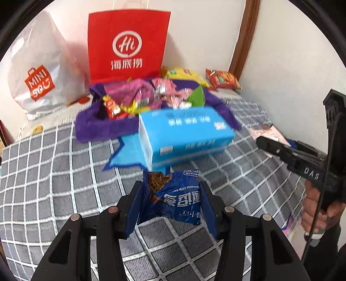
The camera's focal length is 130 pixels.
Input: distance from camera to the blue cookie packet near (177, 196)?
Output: about 4.1 in
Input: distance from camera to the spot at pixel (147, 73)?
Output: about 14.5 in
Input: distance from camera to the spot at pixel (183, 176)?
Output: about 4.6 in
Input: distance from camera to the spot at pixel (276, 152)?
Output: about 5.1 in
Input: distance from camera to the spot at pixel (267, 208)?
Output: about 7.4 in
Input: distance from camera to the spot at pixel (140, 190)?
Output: about 4.0 in
